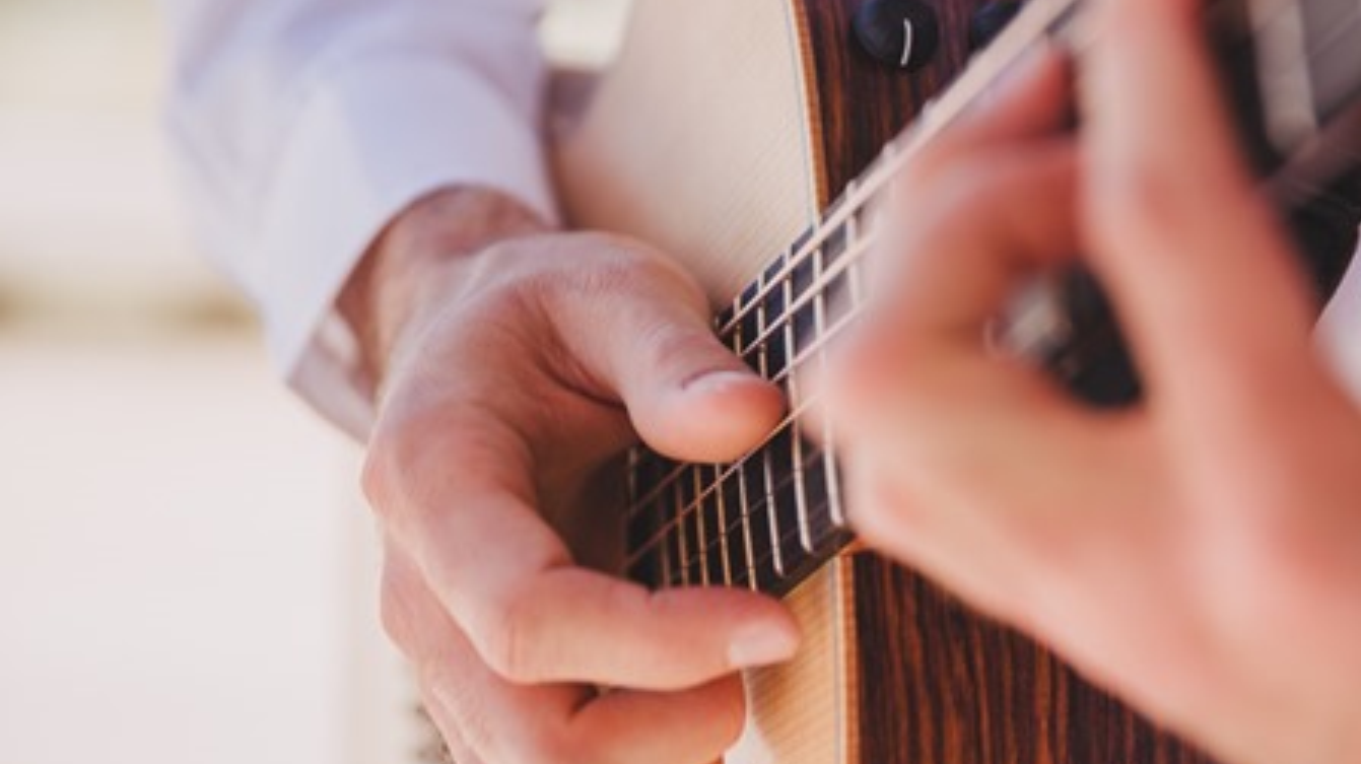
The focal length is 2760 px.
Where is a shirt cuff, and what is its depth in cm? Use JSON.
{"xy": [363, 190], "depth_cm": 71.8}
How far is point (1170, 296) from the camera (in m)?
0.382
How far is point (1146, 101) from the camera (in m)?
0.385
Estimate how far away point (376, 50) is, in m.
0.741
